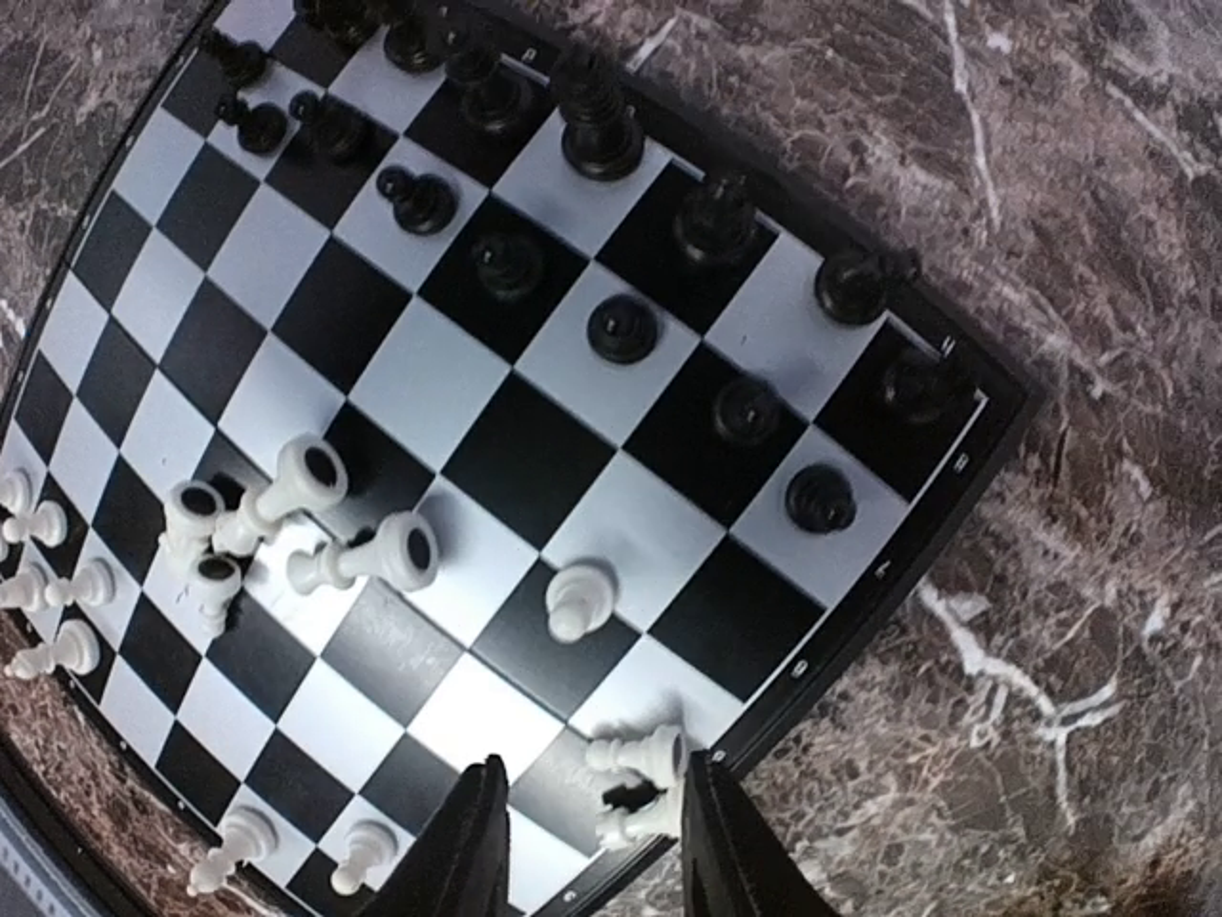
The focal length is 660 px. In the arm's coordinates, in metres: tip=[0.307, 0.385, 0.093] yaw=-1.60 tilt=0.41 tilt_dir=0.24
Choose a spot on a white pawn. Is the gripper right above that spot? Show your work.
White pawn: pixel (371, 841)
Where the gripper would land: (625, 660)
Gap right in the picture ≈ -0.075 m
Gap up in the picture ≈ -0.064 m
Picture right, in the arm's axes = (cos(yaw), sin(yaw)) = (cos(-1.60), sin(-1.60)) = (-0.029, -1.000)
Picture up, in the arm's axes = (-sin(yaw), cos(yaw)) = (1.000, -0.029)
Move = gap right · picture right + gap up · picture up = -0.075 · (-0.029, -1.000) + (-0.064) · (1.000, -0.029) = (-0.062, 0.077) m
New position = tip + move = (0.307, 0.385) + (-0.062, 0.077) = (0.245, 0.462) m
Length of the move = √((-0.062)² + 0.077²) = 0.099 m
Lined up (within 0.02 m)? 0.099 ≥ 0.02, so no
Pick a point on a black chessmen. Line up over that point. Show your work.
Black chessmen: pixel (604, 142)
Where the gripper would land: (625, 660)
Gap right in the picture ≈ -0.001 m
Gap up in the picture ≈ 0.119 m
Picture right, in the arm's axes = (cos(yaw), sin(yaw)) = (cos(-1.60), sin(-1.60)) = (-0.029, -1.000)
Picture up, in the arm's axes = (-sin(yaw), cos(yaw)) = (1.000, -0.029)
Move = gap right · picture right + gap up · picture up = -0.001 · (-0.029, -1.000) + 0.119 · (1.000, -0.029) = (0.119, -0.002) m
New position = tip + move = (0.307, 0.385) + (0.119, -0.002) = (0.426, 0.383) m
Length of the move = √(0.119² + (-0.002)²) = 0.119 m
Already lined up (within 0.02 m)? 0.119 ≥ 0.02, so no
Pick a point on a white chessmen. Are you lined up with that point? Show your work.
White chessmen: pixel (249, 835)
Where the gripper would land: (625, 660)
Gap right in the picture ≈ -0.119 m
Gap up in the picture ≈ -0.072 m
Picture right, in the arm's axes = (cos(yaw), sin(yaw)) = (cos(-1.60), sin(-1.60)) = (-0.029, -1.000)
Picture up, in the arm's axes = (-sin(yaw), cos(yaw)) = (1.000, -0.029)
Move = gap right · picture right + gap up · picture up = -0.119 · (-0.029, -1.000) + (-0.072) · (1.000, -0.029) = (-0.069, 0.121) m
New position = tip + move = (0.307, 0.385) + (-0.069, 0.121) = (0.238, 0.506) m
Length of the move = √((-0.069)² + 0.121²) = 0.139 m
Lined up (within 0.02 m)? 0.139 ≥ 0.02, so no
